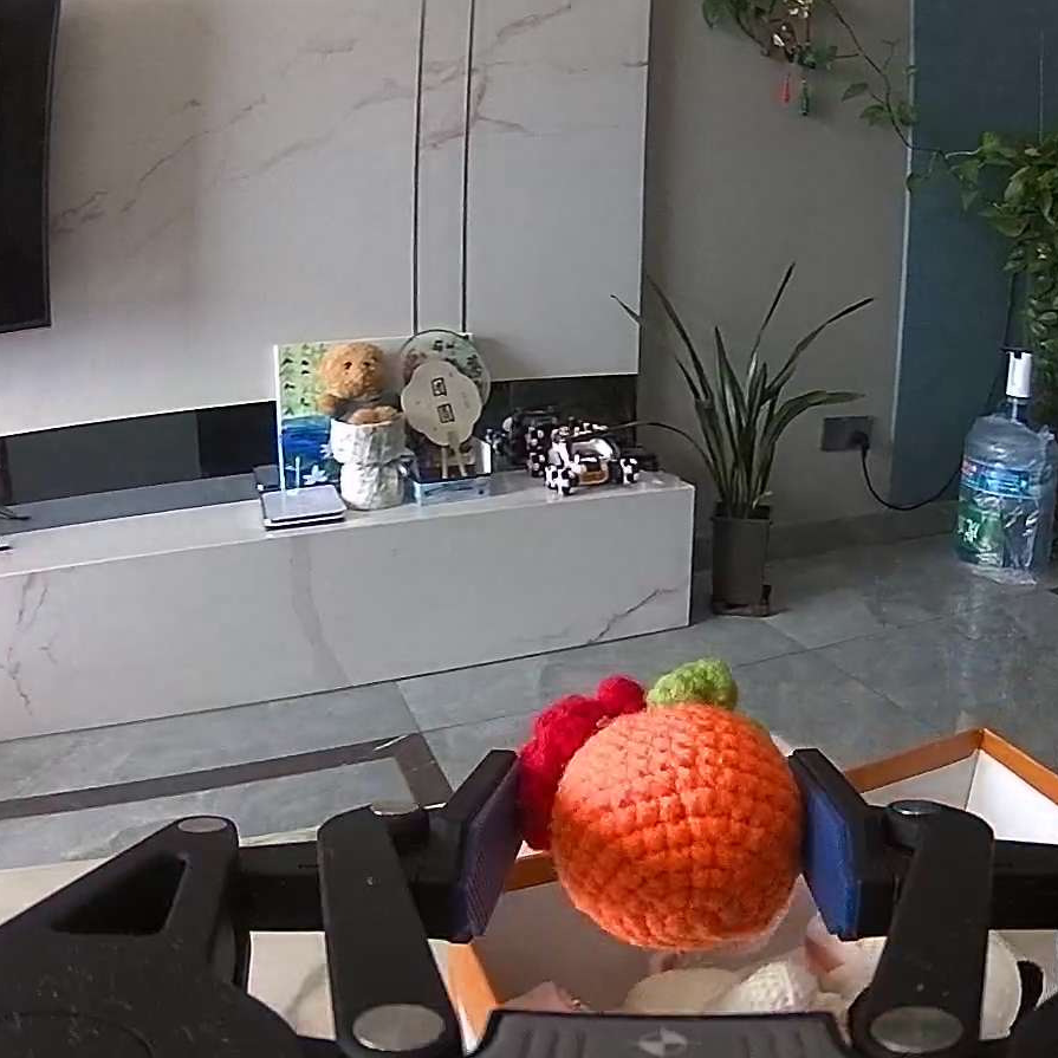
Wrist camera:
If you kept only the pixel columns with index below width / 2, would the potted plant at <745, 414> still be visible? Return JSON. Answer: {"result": "no"}
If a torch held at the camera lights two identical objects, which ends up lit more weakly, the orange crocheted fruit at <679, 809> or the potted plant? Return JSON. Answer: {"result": "the potted plant"}
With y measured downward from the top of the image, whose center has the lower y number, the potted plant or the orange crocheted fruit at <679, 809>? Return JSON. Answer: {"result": "the potted plant"}
